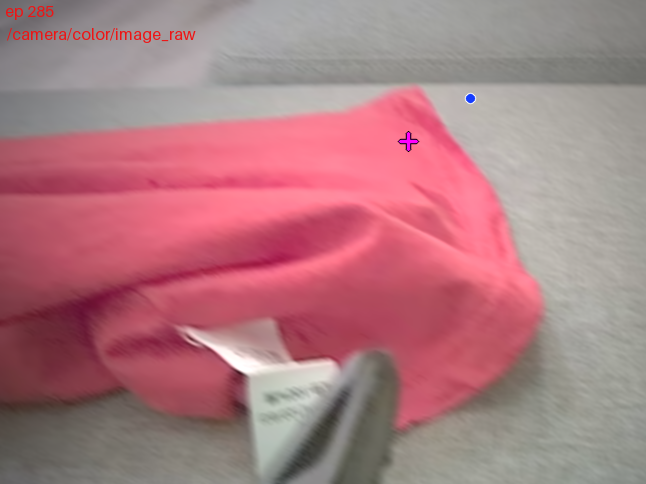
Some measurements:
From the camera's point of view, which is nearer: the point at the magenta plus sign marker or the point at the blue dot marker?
point at the magenta plus sign marker
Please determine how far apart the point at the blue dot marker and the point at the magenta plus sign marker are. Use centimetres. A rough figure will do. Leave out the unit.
11
